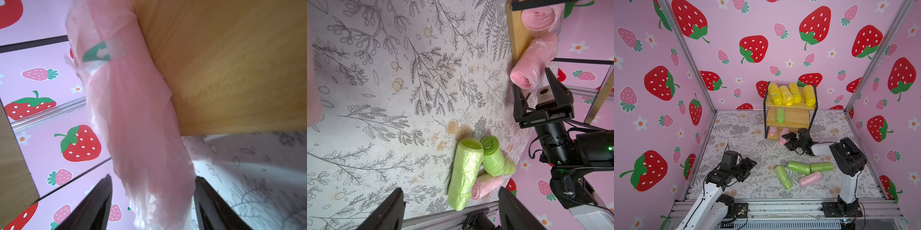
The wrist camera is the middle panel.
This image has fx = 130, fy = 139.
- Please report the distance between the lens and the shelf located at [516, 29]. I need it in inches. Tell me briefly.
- Its depth is about 10.4 inches.
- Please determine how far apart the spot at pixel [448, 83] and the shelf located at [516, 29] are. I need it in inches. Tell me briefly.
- Approximately 7.2 inches.
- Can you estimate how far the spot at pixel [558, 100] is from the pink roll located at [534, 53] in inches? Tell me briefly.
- They're about 4.1 inches apart.
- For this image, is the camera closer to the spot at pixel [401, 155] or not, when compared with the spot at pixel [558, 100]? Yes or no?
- yes
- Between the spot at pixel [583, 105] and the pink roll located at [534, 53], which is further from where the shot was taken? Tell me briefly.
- The farther one is the spot at pixel [583, 105].
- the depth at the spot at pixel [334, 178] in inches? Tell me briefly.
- It's 4.9 inches away.
